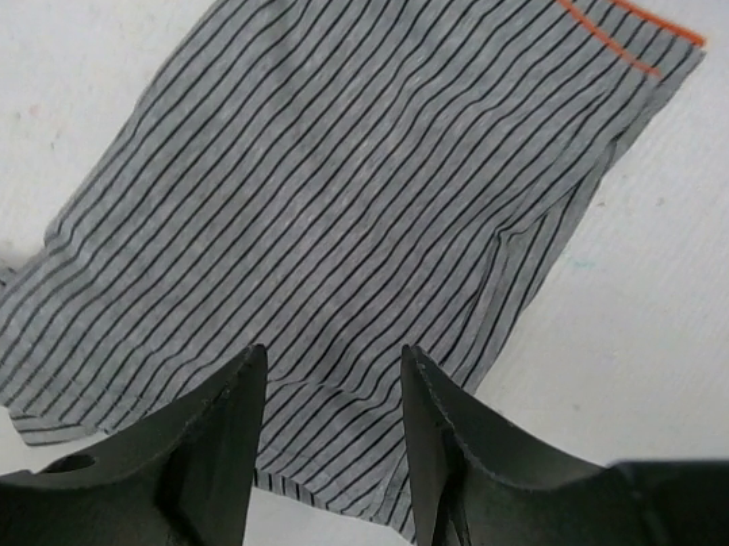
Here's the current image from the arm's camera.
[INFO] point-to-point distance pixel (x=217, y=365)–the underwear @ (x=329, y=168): 9.2 cm
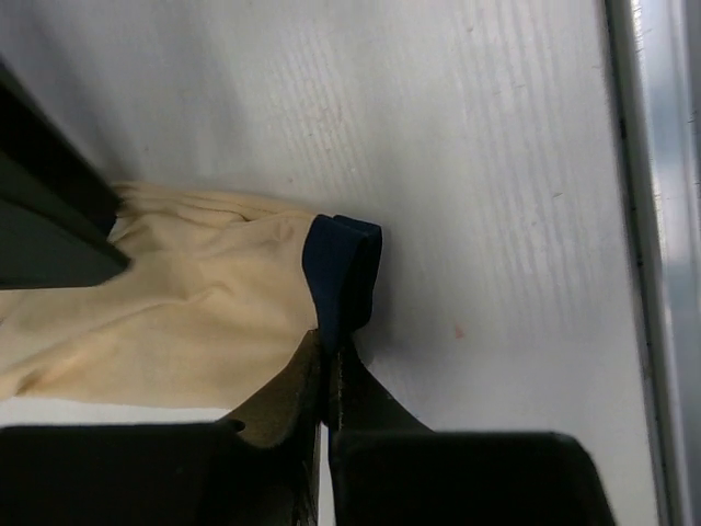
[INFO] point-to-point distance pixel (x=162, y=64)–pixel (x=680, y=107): 15.5 cm
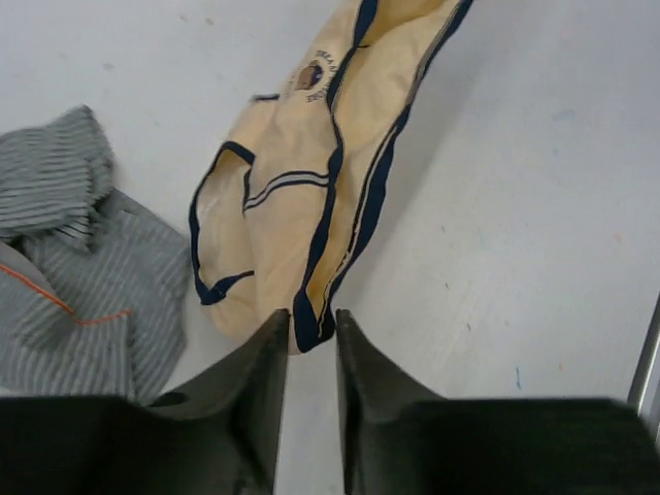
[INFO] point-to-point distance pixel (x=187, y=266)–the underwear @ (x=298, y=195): 16.8 cm
